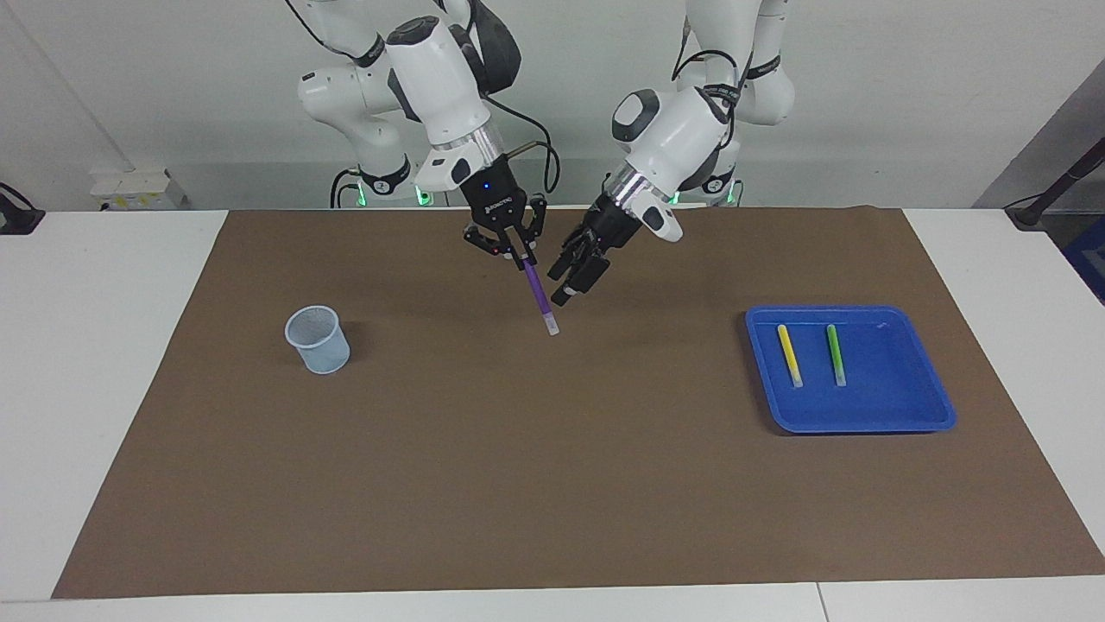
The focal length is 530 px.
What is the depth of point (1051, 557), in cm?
82.2
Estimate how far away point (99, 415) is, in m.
0.926
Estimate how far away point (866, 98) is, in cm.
176.2
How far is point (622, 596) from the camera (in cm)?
77.6
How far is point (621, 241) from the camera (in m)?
0.757
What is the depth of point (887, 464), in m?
0.902
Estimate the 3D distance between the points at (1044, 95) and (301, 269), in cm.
237.1
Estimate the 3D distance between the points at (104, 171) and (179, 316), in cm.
123.4
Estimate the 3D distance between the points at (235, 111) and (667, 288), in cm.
150.4
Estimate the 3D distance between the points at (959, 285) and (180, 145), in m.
2.271
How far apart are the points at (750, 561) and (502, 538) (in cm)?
38.0
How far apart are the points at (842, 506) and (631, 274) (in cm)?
57.0
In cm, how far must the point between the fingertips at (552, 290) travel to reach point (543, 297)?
1.9
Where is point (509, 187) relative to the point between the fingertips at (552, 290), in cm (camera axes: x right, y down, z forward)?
-5.9, -13.7, -10.0
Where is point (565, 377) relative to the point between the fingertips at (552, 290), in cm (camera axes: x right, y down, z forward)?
2.3, 15.6, 16.8
